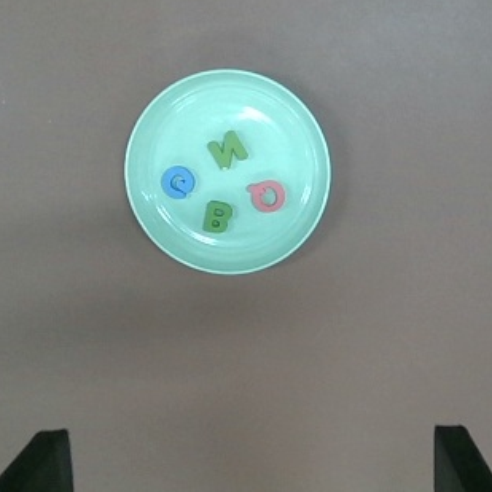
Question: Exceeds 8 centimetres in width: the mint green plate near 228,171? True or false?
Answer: true

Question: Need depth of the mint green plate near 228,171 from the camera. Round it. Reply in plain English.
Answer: The mint green plate near 228,171 is at a depth of 61 centimetres.

